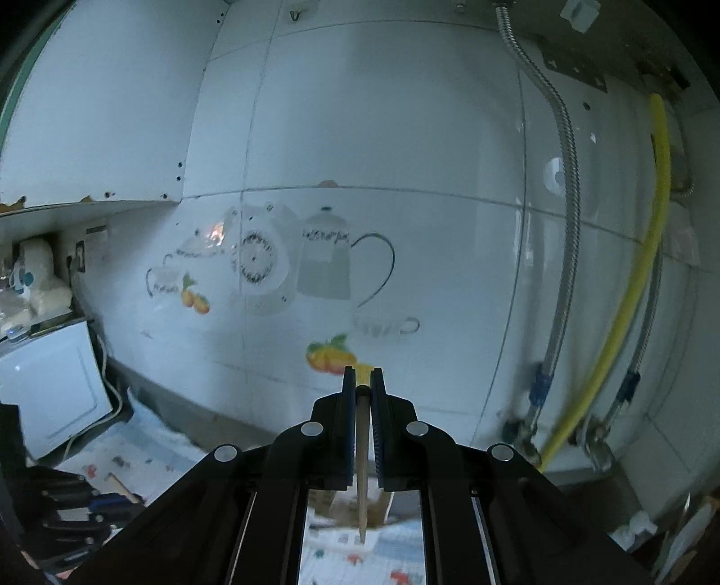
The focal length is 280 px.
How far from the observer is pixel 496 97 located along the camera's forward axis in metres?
0.21

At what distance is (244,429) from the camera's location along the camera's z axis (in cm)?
39.5

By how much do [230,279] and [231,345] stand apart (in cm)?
9.8

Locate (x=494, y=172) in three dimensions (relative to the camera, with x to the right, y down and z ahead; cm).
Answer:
(14.1, -14.0, 24.0)

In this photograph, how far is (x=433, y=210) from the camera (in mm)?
266

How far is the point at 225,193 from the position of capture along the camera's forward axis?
31.4cm

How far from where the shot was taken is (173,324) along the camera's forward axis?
0.40 m

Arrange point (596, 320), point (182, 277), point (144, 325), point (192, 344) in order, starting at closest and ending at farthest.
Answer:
point (596, 320) < point (182, 277) < point (192, 344) < point (144, 325)

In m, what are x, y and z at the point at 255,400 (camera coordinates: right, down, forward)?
(-0.158, 0.144, 0.386)

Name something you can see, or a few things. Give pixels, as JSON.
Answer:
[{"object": "white appliance", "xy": [49, 387]}, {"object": "yellow hose", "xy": [630, 287]}]

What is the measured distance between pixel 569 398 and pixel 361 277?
0.32m

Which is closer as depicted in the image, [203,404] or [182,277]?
[182,277]

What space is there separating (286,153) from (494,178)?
0.24 meters

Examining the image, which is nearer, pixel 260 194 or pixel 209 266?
pixel 260 194

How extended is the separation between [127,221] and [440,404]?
2.027 feet

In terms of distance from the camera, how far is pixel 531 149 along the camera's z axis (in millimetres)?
221

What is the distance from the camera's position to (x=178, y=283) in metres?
0.37

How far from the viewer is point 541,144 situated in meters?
0.21
